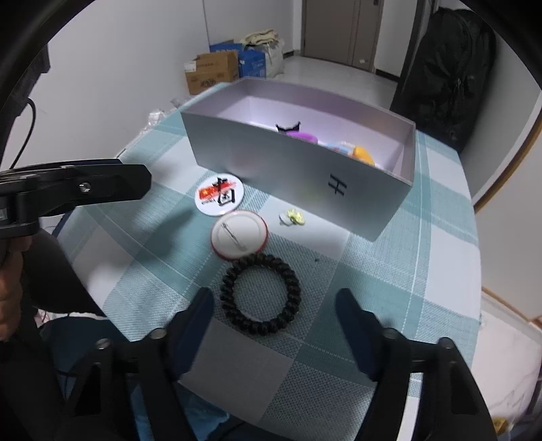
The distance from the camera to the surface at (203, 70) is 31.2in.
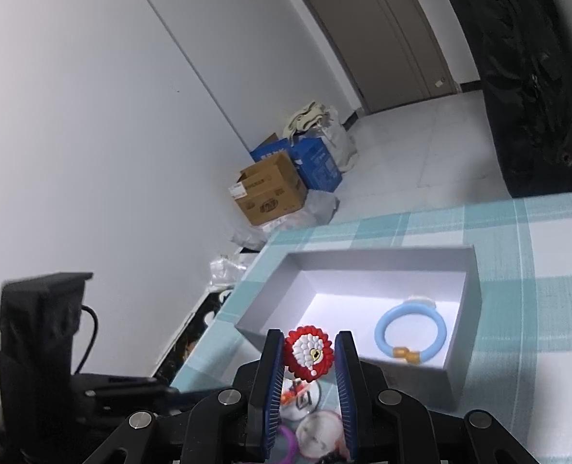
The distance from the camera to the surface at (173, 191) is 45.9in.
